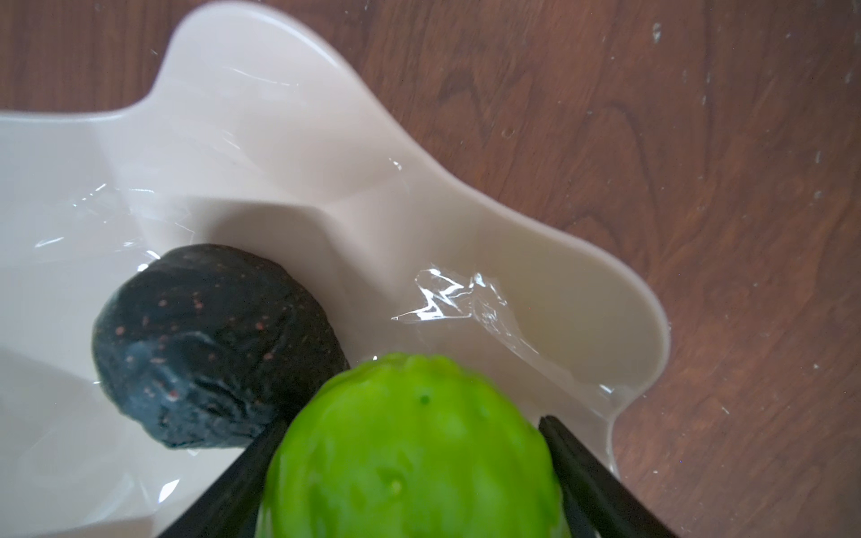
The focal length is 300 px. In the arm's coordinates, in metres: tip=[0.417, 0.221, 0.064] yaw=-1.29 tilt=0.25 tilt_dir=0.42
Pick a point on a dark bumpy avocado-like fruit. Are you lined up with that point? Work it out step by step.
Dark bumpy avocado-like fruit: pixel (210, 344)
Spot straight below the gripper: (424, 353)
Gap right in the image ≈ -0.057 m
Gap up in the image ≈ 0.033 m
Image right, in the arm's axes = (cos(yaw), sin(yaw)) = (cos(-1.29), sin(-1.29)) = (0.277, -0.961)
Image up, in the arm's axes = (-sin(yaw), cos(yaw)) = (0.961, 0.277)
Move = gap right · image right + gap up · image up = -0.057 · (0.277, -0.961) + 0.033 · (0.961, 0.277) = (0.016, 0.064) m
Target = tip + move = (0.417, 0.221) + (0.016, 0.064) = (0.433, 0.285) m
Distance to move = √(0.016² + 0.064²) = 0.066 m
Lined up (within 0.02 m)? 0.066 ≥ 0.02, so no
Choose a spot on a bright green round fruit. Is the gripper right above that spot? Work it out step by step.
Bright green round fruit: pixel (409, 465)
Spot straight below the gripper: (424, 353)
Gap right in the image ≈ -0.002 m
Gap up in the image ≈ 0.019 m, ignoring height (the point only appears below the landing spot because of the viewpoint)
Image right, in the arm's axes = (cos(yaw), sin(yaw)) = (cos(-1.29), sin(-1.29)) = (0.277, -0.961)
Image up, in the arm's axes = (-sin(yaw), cos(yaw)) = (0.961, 0.277)
Move = gap right · image right + gap up · image up = -0.002 · (0.277, -0.961) + 0.019 · (0.961, 0.277) = (0.018, 0.007) m
Target = tip + move = (0.417, 0.221) + (0.018, 0.007) = (0.435, 0.228) m
Distance to move = √(0.018² + 0.007²) = 0.019 m
Lined up (within 0.02 m)? 0.019 < 0.02, so yes
